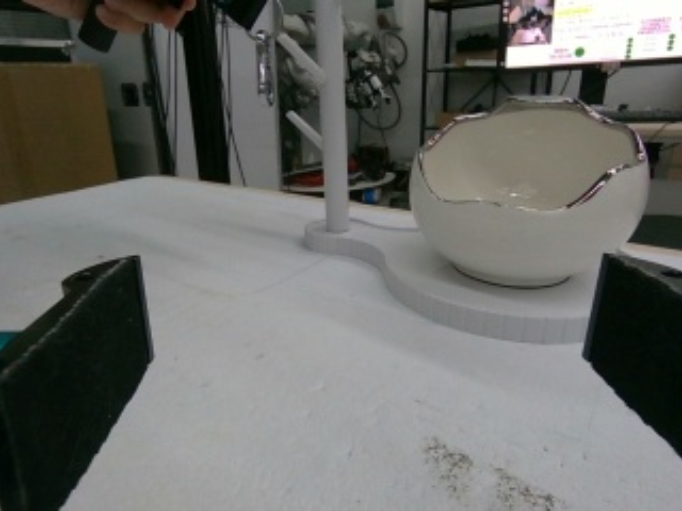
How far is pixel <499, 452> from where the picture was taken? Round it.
18 centimeters
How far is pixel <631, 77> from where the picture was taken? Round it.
273 centimeters
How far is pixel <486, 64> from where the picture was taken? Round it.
291 centimeters
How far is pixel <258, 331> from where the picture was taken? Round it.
27 centimeters
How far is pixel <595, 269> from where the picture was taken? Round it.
29 centimeters
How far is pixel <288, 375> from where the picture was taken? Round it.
22 centimeters
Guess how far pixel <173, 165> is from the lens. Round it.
157 centimeters
